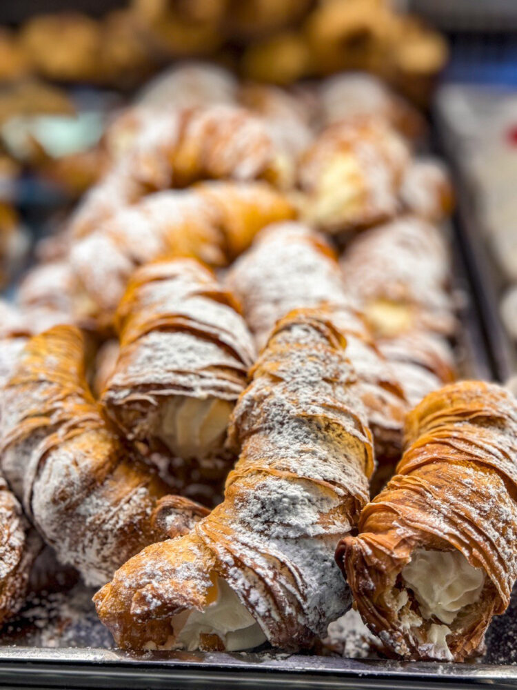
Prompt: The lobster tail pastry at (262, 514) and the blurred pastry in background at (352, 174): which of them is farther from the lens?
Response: the blurred pastry in background

